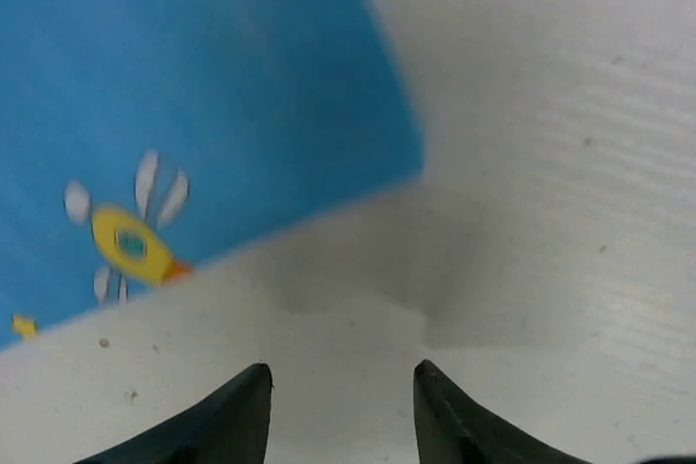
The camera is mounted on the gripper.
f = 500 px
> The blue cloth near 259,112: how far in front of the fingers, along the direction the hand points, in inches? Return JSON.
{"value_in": 1.6}
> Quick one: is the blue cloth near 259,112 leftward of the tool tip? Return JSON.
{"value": true}
